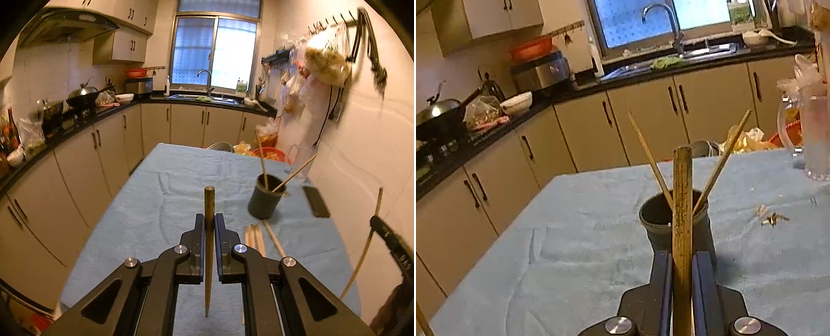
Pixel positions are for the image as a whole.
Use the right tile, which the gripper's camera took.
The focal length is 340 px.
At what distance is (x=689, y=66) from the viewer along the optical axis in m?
1.505

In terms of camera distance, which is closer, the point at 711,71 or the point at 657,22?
the point at 711,71

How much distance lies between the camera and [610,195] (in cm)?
66.3

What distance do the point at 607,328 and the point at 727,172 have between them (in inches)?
22.31

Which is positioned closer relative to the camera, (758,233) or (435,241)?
(758,233)

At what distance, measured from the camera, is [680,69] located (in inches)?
60.09

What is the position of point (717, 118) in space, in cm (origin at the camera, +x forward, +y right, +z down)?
(157.1, 45.5, -24.3)

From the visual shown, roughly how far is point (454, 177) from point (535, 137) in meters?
0.574

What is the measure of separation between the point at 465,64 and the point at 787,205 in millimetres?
2029

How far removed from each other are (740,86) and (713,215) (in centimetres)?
113.3

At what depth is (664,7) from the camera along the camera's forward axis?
1794 millimetres

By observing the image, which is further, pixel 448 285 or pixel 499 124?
pixel 499 124

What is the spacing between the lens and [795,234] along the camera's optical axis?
399mm

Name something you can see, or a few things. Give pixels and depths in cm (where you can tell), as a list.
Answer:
- dark cup (700,234): 36.3 cm
- clear glass mug (822,131)

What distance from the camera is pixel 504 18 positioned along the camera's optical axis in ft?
6.004

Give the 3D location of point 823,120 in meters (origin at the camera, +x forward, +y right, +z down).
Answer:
(0.446, 0.306, -0.075)

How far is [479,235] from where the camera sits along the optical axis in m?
1.280

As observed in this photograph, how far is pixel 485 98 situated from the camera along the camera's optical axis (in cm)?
170.7
